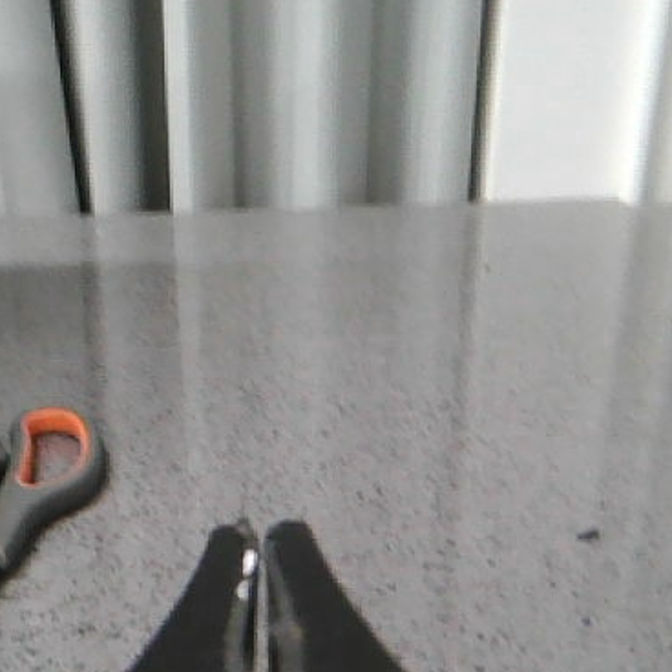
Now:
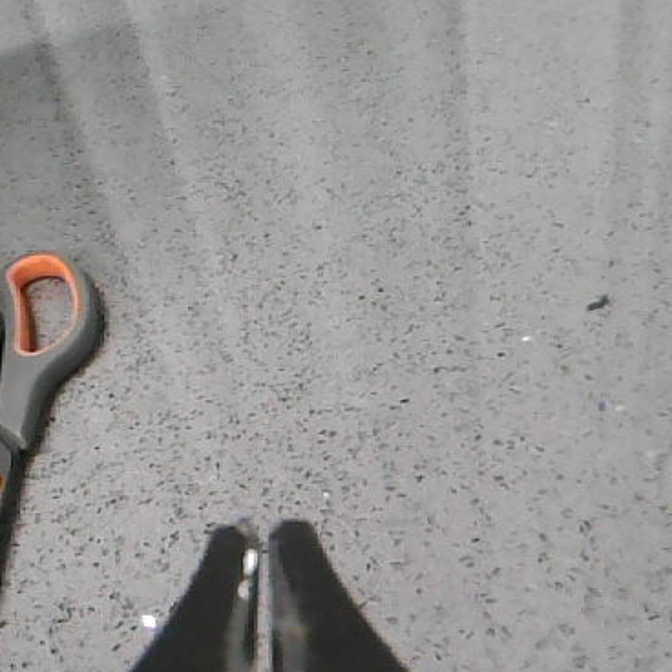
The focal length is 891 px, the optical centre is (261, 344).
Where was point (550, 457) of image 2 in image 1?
[533, 658]
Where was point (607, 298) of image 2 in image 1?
[596, 532]
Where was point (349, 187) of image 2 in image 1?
[359, 408]
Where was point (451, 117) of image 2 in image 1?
[460, 371]
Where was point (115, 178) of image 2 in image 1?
[141, 368]
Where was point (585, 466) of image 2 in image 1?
[567, 671]
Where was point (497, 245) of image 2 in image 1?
[494, 473]
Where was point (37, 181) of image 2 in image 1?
[67, 360]
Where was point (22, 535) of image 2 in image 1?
out of view
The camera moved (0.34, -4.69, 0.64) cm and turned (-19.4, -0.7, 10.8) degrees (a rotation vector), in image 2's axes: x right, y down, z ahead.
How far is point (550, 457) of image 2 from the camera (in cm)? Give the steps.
In image 1: (533, 658)
Lens distortion: small
With the camera's turn undone = (533, 658) rotated by (19.4, 0.7, -10.8) degrees = (556, 292)
Parallax in y = 292 - 457 = -165 px
Pixels from centre = 292 - 344 = -52 px
Depth = (focal length * move down - pixels from centre * move ahead) / parallax = (891 * (-4.69) - (-52) * 0.64) / (-165) = (-4178.79 - (-33.28)) / (-165) = -4145.51 / (-165) = 25.1 cm
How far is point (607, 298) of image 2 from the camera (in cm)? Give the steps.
In image 1: (596, 532)
Lens distortion: small
With the camera's turn undone = (596, 532) rotated by (19.4, 0.7, -10.8) degrees = (609, 161)
Parallax in y = 161 - 298 = -137 px
Pixels from centre = 161 - 344 = -183 px
Depth = (focal length * move down - pixels from centre * move ahead) / parallax = (891 * (-4.69) - (-183) * 0.64) / (-137) = (-4178.79 - (-117.12)) / (-137) = -4061.67 / (-137) = 29.6 cm
